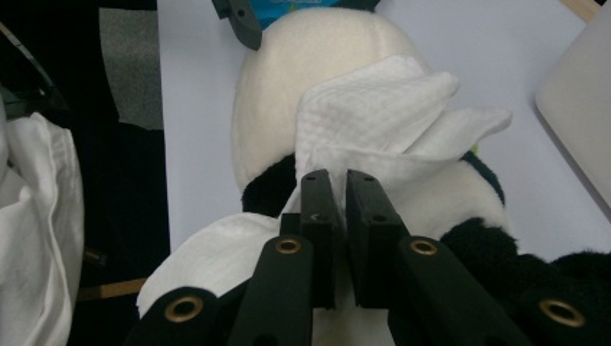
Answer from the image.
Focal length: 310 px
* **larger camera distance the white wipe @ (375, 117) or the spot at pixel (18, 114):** the spot at pixel (18, 114)
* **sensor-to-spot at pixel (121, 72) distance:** 125.3 cm
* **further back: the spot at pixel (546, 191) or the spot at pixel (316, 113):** the spot at pixel (546, 191)
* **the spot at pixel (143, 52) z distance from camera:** 131.6 cm
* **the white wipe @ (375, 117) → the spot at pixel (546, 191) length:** 22.0 cm
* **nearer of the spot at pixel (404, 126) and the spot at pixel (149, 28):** the spot at pixel (404, 126)
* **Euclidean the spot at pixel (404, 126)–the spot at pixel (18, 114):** 150.5 cm
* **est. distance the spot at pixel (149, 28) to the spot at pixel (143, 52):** 17.1 cm
